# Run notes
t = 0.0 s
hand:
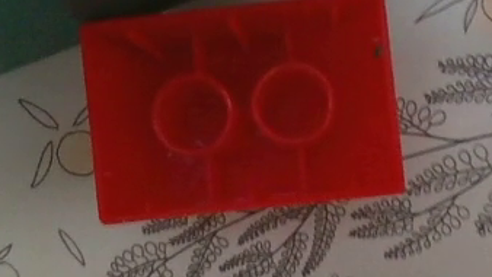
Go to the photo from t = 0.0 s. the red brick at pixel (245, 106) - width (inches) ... 1.2
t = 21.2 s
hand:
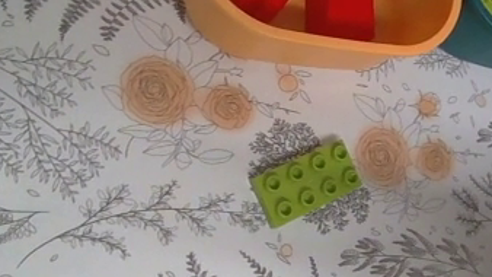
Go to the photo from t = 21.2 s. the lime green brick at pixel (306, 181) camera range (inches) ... 13.1
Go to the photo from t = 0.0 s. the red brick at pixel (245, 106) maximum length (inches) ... 1.9
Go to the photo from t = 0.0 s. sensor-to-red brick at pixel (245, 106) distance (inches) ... 3.5
